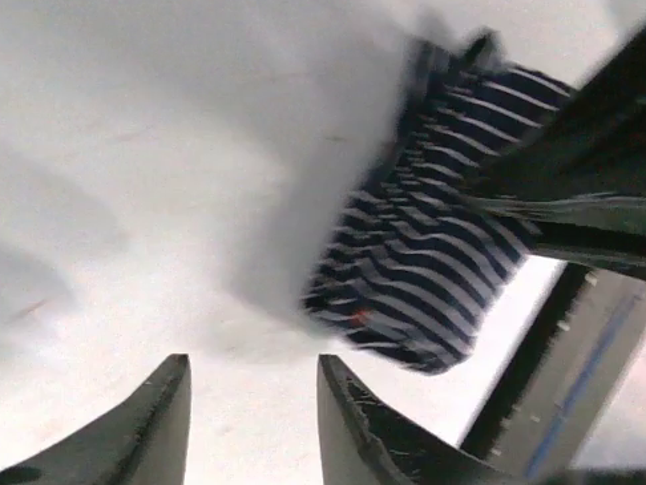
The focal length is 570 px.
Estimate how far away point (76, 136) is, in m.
0.143
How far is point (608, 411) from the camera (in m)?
0.419
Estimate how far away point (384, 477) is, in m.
0.072
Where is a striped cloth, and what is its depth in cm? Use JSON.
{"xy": [423, 257], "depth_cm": 19.1}
